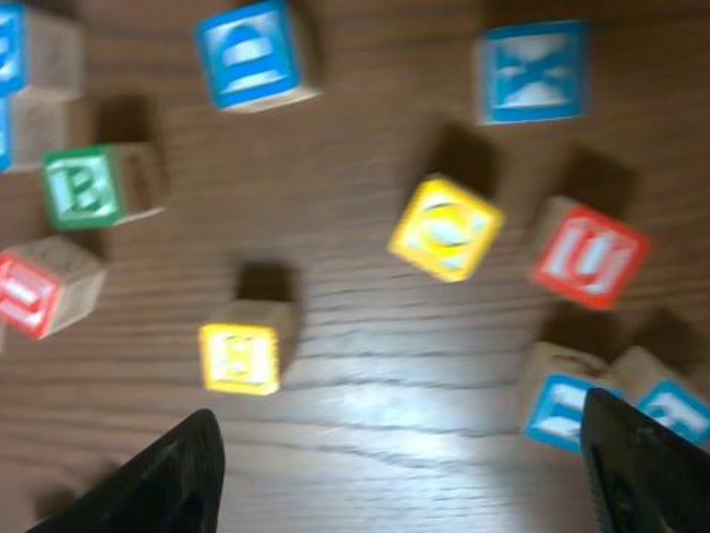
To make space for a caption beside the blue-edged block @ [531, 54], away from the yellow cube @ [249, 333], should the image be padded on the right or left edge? right
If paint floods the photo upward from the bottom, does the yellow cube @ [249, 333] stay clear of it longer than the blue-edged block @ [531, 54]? no
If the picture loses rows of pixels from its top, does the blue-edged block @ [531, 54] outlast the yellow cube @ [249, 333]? no
